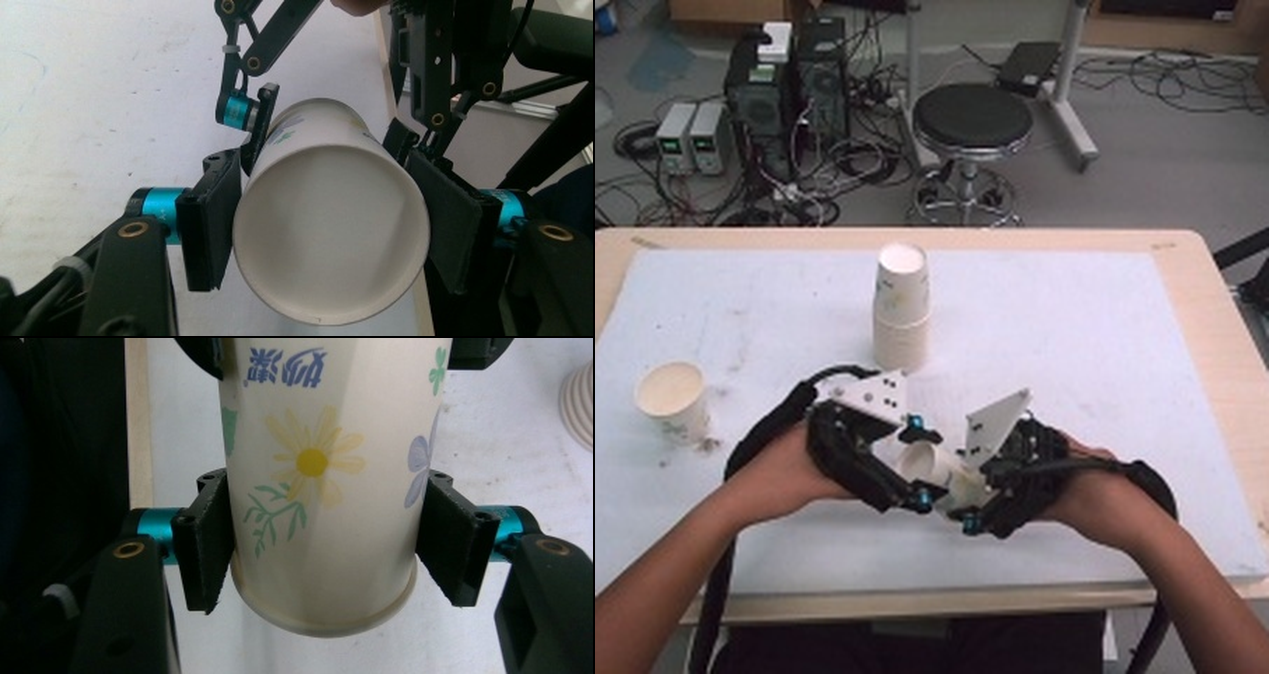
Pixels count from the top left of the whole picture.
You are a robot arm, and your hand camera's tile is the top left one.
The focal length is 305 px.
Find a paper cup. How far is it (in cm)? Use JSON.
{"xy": [334, 232], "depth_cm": 8.4}
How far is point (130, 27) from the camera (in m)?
0.30
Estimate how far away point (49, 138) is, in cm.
22.6
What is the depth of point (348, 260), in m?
0.09
